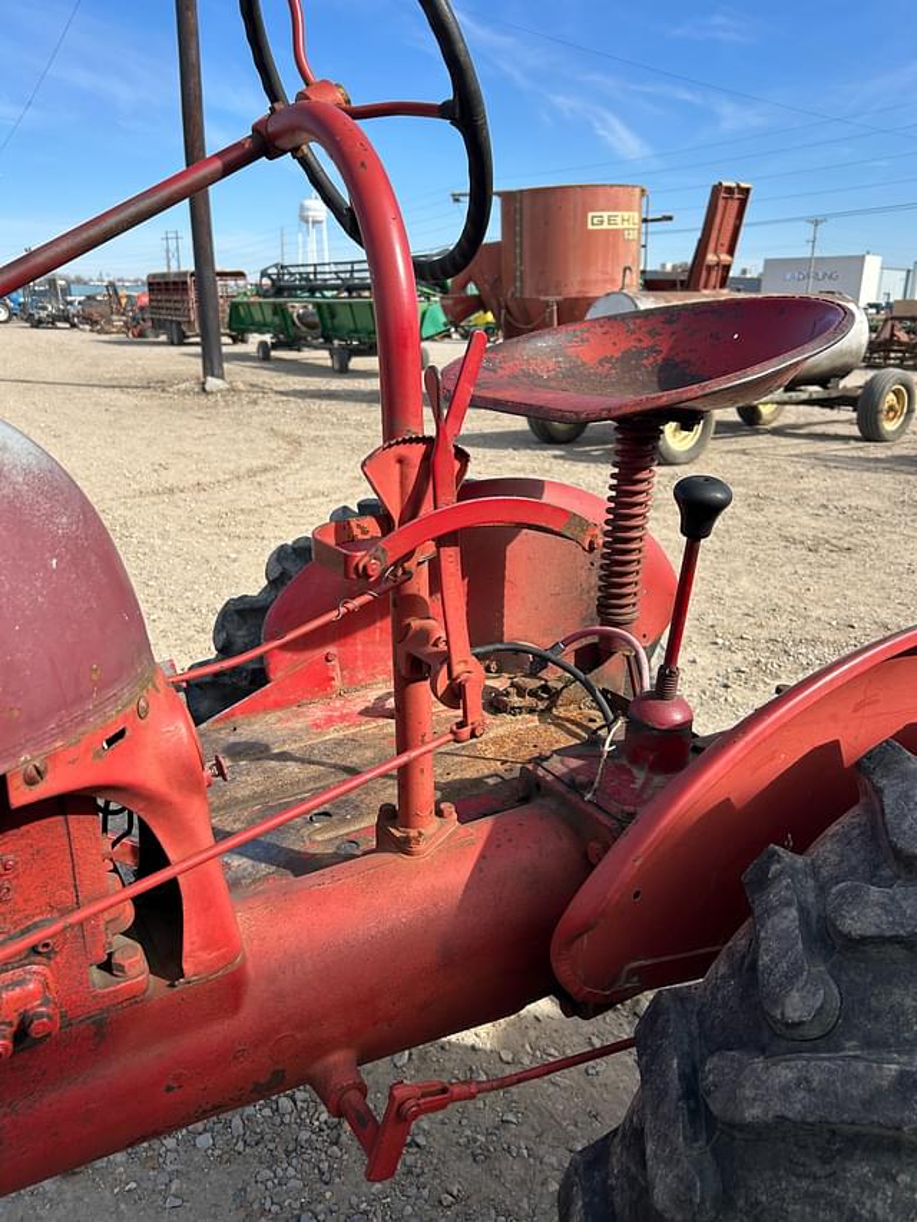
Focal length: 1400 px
Q1. Please determine how far apart the lever with black knob at pixel (x=694, y=530) and the red metal tractor seat at pixel (x=658, y=358) are.
A1. Straight line: 0.40 m.

Q2. Next, the distance between the gear shift lever at pixel (x=665, y=702) and the metal pipe at pixel (x=394, y=394).
A2. Approximately 0.42 m.

Q3. How long is the gear shift lever at pixel (x=665, y=702)?
A3. Around 0.28 m, longest side.

